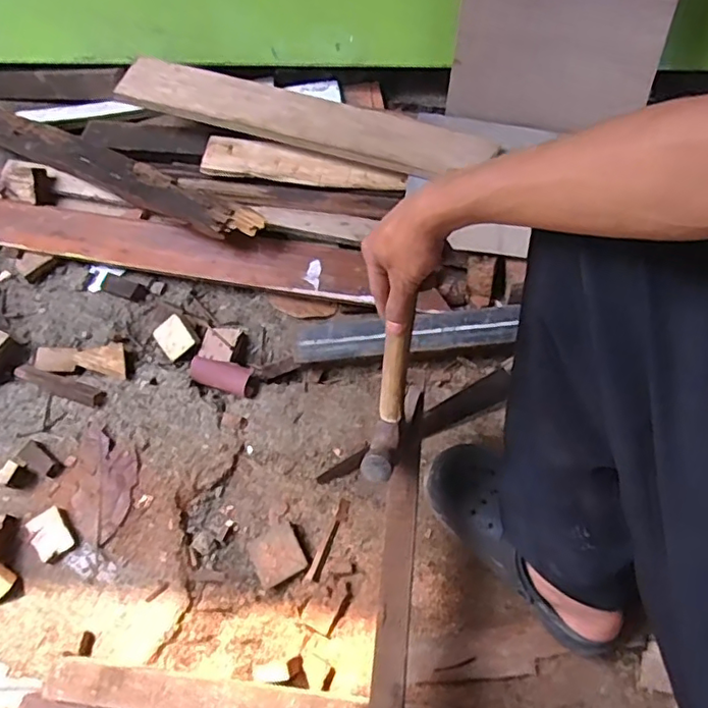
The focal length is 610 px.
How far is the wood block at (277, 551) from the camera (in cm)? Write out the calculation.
Endpoints: (266, 529), (290, 580)
Real size: about 7.0 cm
Size in pixels = sqrt((290 - 266)^2 + (580 - 529)^2) = 56 px
Depth = focal length * real size / size in pixels = 610 * 7.0 / 56 = 76.2 cm
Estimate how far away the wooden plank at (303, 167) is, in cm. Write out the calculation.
Endpoints: (203, 154), (406, 178)
Real size: about 33.5 cm
Size in pixels = sqrt((406 - 203)^2 + (178 - 154)^2) = 204 px
Depth = focal length * real size / size in pixels = 610 * 33.5 / 204 = 100.2 cm
